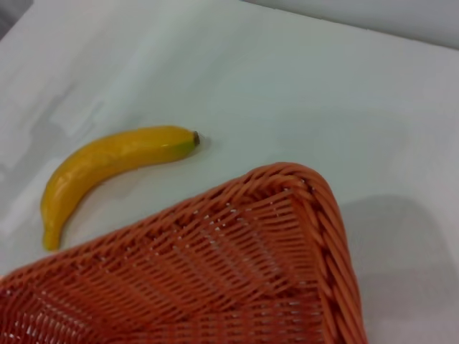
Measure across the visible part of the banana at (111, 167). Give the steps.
True size ≈ 15.8 cm
Edge pixels: (41, 218), (170, 126)
Apparent size = √((170 − 41)² + (218 − 126)²) = 158 px
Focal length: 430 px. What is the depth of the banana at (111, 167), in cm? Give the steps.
Depth = focal length × true size / apparent size = 430 × 15.8 / 158 = 43.0 cm
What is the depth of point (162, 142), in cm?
40.5
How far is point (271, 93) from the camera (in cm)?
42.0
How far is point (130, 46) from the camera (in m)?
0.551
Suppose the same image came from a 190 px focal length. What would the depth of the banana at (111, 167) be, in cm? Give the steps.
Depth = focal length × true size / apparent size = 190 × 15.8 / 158 = 19.0 cm
